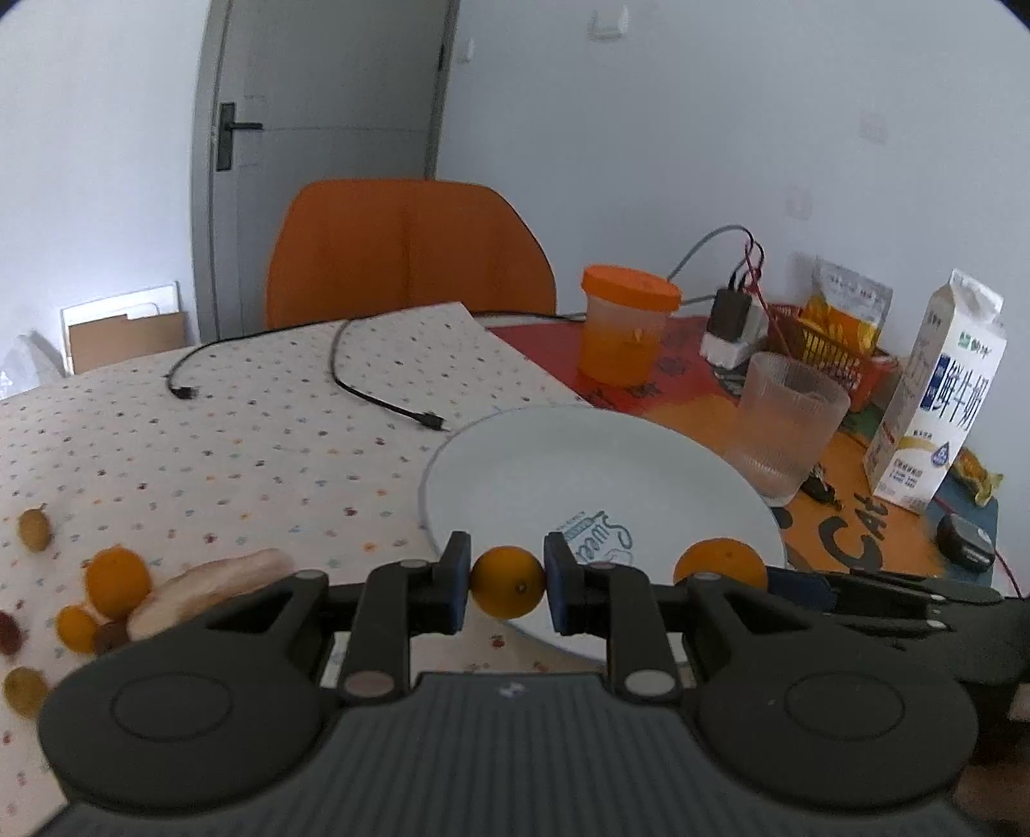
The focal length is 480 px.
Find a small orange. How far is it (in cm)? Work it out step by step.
Pixel: (506, 583)
Edges: (476, 602), (538, 561)
Span in pixels = sqrt((538 - 476)**2 + (602 - 561)**2) = 74 px
Actual span ~ 2.1 cm
Depth = focal length * actual span / span in pixels = 480 * 2.1 / 74 = 13.6 cm
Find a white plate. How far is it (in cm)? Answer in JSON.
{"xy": [631, 489], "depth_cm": 30.5}
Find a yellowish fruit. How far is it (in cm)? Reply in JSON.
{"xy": [116, 573], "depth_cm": 15.8}
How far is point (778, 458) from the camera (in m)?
0.31
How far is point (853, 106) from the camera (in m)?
0.47
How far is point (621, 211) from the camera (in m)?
0.95
